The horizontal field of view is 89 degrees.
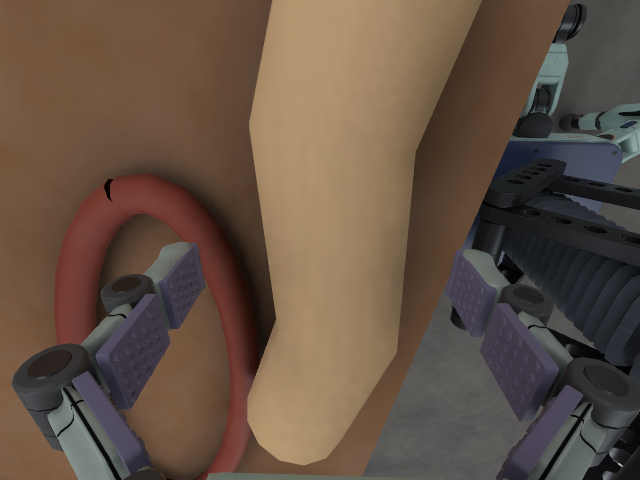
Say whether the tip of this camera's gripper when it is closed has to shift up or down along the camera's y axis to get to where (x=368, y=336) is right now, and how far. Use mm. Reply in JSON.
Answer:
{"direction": "down", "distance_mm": 31}

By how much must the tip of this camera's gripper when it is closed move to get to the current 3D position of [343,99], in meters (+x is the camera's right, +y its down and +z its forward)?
(0.004, -0.053, -0.045)

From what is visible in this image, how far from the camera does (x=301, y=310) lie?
0.450 ft

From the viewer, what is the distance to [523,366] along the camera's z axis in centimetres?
9.0

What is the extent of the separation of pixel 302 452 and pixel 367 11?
0.21 meters

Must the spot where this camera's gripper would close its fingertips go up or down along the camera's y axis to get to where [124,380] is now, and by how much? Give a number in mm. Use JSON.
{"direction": "down", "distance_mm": 27}

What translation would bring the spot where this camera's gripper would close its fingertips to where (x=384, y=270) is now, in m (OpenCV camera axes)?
(0.023, 0.000, -0.011)

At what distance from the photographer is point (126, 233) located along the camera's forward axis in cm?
19.6

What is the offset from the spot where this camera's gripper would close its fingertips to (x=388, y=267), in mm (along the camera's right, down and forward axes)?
(25, -1, -10)

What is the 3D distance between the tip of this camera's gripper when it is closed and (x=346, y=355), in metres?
0.04

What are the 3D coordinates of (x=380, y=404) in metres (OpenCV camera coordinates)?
(0.050, 0.135, 0.266)

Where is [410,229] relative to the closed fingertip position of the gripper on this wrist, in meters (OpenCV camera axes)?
(0.051, -0.018, 0.051)

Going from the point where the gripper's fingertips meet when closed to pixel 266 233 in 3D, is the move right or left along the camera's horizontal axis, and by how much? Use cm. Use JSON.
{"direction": "left", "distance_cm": 2.5}

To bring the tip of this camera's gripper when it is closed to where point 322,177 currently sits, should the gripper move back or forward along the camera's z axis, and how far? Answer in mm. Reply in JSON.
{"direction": "back", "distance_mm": 34}

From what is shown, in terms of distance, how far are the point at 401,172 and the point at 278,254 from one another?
5.7cm

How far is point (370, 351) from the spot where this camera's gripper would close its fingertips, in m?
0.04

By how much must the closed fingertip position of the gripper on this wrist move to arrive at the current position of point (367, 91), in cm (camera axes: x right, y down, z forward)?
(1.1, -5.5, -4.6)

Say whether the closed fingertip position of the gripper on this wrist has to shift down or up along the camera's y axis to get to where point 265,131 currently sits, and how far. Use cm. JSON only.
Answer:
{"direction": "up", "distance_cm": 4.8}

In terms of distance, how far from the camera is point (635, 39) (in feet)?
2.67

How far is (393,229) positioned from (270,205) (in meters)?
0.05
